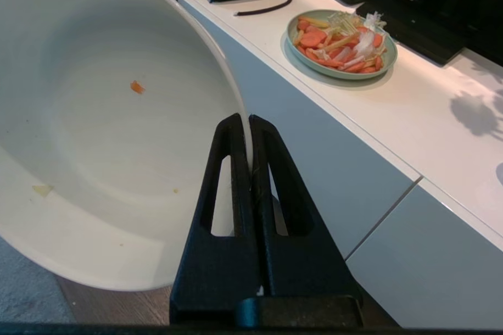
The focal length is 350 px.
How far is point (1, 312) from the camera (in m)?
0.688
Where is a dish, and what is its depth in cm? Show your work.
Pixel: (339, 65)
Edges: (286, 36), (396, 53)
Span in pixels = √((396 − 286)² + (53 − 36)²) = 111 px
Actual span ≈ 19.4 cm
Distance from the camera = focal length × actual span ÷ span in pixels = 350 × 19.4 ÷ 111 = 61.2 cm
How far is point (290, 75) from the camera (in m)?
0.599
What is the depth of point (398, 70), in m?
0.634
